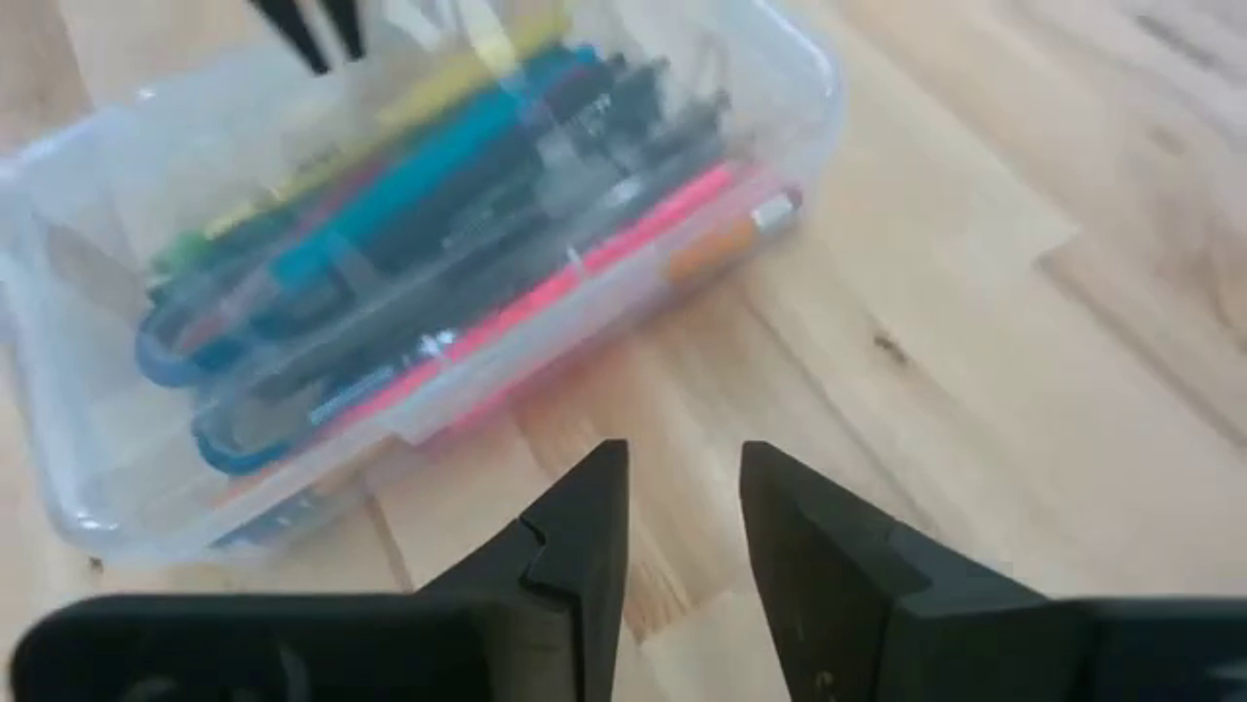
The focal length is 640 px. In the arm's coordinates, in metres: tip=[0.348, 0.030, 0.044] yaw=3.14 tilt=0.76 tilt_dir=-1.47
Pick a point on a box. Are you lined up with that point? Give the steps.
Box: pixel (390, 254)
Going straight down, the gripper lands at: (690, 519)
Error right in the picture ≈ -0.087 m
Error up in the picture ≈ 0.077 m
Picture right, in the arm's axes = (cos(yaw), sin(yaw)) = (cos(3.14), sin(3.14)) = (-1.000, 0.002)
Picture up, in the arm's axes = (-sin(yaw), cos(yaw)) = (-0.002, -1.000)
Move = error right × picture right + error up × picture up = -0.087 × (-1.000, 0.002) + 0.077 × (-0.002, -1.000) = (0.087, -0.077) m
Target = tip + move = (0.348, 0.030) + (0.087, -0.077) = (0.435, -0.047) m
Length of the move = √(0.087² + (-0.077)²) = 0.116 m
Lined up (within 0.02 m)? 0.116 ≥ 0.02, so no
